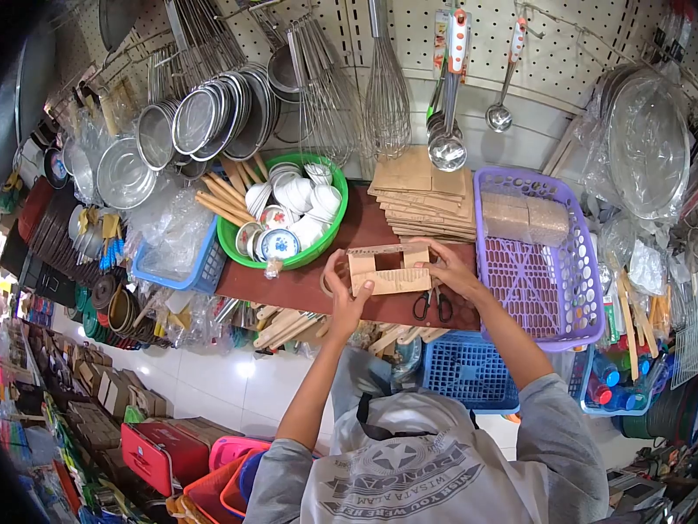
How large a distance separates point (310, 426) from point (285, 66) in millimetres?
643

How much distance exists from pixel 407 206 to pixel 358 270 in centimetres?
21.7

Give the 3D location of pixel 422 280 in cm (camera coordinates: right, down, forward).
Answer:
(12.1, 3.0, 43.1)

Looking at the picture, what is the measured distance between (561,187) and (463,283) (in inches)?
18.68

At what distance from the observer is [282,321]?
1007mm

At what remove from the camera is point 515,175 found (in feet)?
2.01

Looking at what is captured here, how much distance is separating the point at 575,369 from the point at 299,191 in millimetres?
1023

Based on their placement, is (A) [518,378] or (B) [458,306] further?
(B) [458,306]

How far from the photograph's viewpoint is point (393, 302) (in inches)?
24.61

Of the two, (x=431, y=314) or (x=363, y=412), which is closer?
(x=363, y=412)

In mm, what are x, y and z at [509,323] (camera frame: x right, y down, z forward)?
(257, 100, 368)

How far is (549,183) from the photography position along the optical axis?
579mm

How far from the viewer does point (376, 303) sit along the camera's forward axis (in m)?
0.63

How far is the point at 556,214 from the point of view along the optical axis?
541 millimetres

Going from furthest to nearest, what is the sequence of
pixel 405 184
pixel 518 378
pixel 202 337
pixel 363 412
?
pixel 202 337 → pixel 405 184 → pixel 363 412 → pixel 518 378

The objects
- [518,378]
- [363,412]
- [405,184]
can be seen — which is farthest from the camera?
[405,184]

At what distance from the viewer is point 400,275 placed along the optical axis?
434mm

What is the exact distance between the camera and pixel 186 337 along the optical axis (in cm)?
106.5

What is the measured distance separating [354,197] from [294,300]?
0.34 meters

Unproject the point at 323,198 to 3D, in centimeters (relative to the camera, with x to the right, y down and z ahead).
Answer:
(-5.7, -14.1, 58.5)

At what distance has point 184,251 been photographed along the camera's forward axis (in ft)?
2.20

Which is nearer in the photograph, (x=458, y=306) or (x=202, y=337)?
(x=458, y=306)

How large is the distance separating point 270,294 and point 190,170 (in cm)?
40.2
